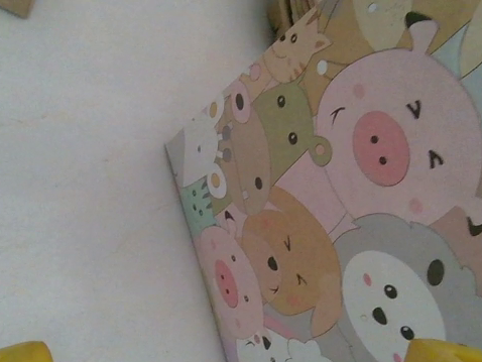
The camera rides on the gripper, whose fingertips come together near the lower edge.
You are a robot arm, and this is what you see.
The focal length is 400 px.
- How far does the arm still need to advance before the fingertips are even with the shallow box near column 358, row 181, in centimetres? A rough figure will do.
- approximately 7 centimetres
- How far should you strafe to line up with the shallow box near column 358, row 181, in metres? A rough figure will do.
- 0.05 metres right
